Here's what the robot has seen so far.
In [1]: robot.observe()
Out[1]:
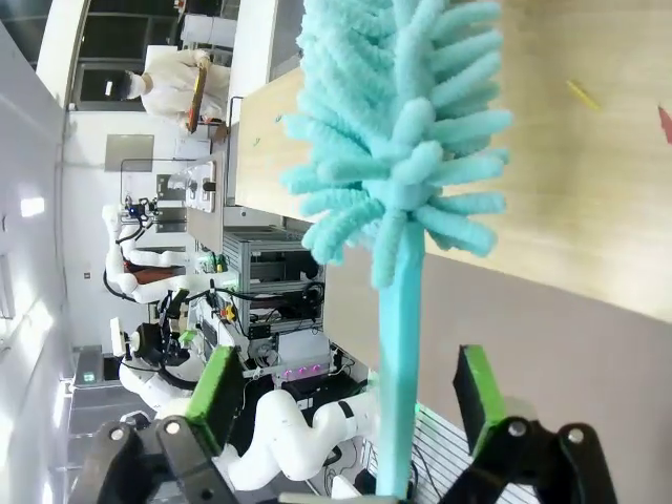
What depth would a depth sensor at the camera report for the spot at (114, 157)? Around 15.5 feet.
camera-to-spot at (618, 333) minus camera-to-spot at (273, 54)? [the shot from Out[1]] Around -3.2 feet.
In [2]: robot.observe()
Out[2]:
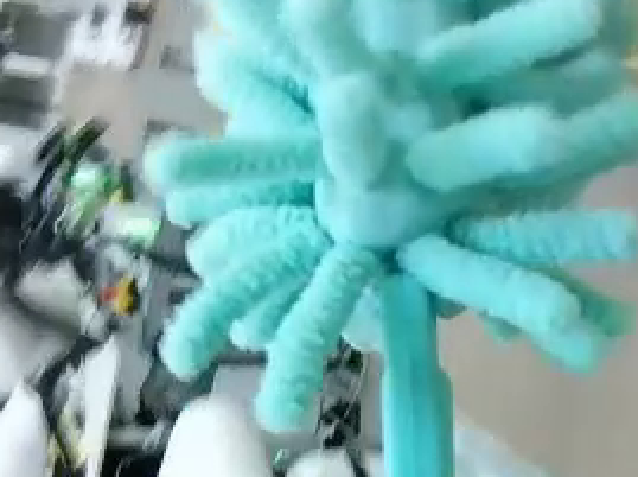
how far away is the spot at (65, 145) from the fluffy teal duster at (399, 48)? Around 2.5 feet.
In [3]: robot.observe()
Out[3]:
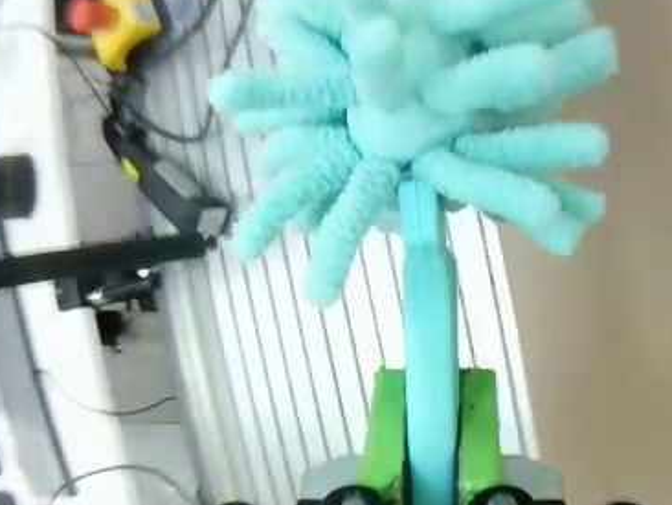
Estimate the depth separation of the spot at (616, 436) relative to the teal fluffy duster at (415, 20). Around 0.7 feet.
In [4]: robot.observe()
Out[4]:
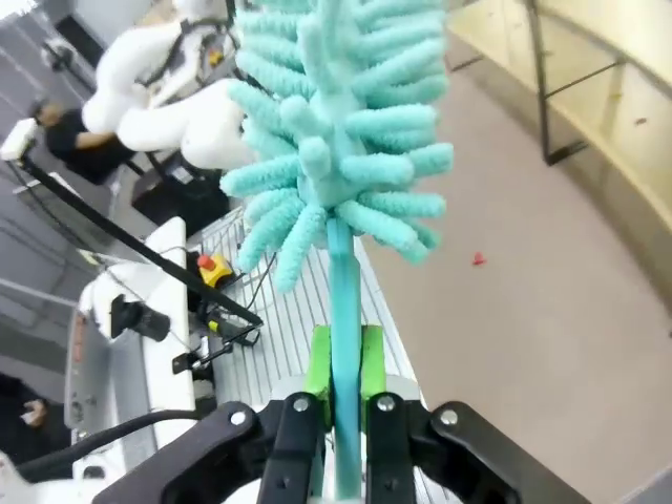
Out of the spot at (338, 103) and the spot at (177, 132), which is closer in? The spot at (338, 103).
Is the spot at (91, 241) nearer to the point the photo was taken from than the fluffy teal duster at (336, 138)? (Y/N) N.
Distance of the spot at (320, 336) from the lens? Around 0.4 feet.
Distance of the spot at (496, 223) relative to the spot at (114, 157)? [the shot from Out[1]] Around 18.9 feet.
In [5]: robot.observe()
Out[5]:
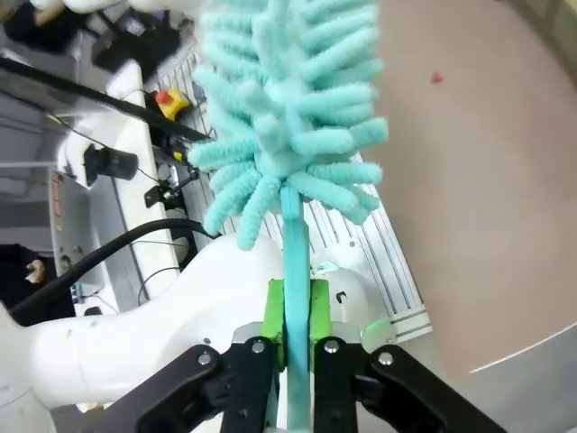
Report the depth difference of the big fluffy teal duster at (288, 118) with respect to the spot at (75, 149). Around -3.1 feet.
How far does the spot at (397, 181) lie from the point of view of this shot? Around 1.6 feet.
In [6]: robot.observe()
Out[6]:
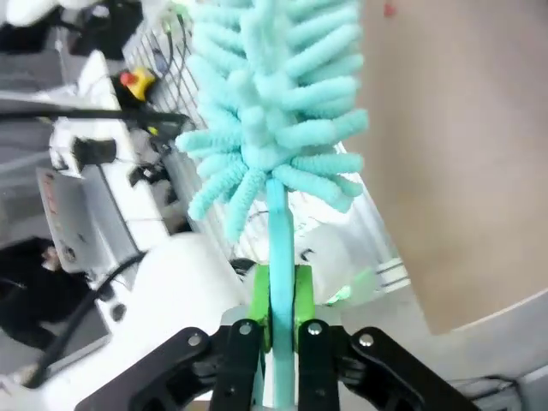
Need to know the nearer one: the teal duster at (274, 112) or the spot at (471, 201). The teal duster at (274, 112).
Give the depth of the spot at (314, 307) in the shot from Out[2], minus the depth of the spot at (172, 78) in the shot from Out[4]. -6.7 feet.
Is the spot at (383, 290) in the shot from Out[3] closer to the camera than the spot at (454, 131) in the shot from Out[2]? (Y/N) N.
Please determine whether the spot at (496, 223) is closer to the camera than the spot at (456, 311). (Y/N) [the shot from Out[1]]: Y.
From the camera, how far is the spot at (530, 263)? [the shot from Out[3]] Around 1.1 feet.
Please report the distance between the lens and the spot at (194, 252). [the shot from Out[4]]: Around 3.8 feet.
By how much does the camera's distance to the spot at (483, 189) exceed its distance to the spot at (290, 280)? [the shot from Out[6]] Around 0.7 feet.
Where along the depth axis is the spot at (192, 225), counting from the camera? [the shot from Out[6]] Around 2.7 feet.
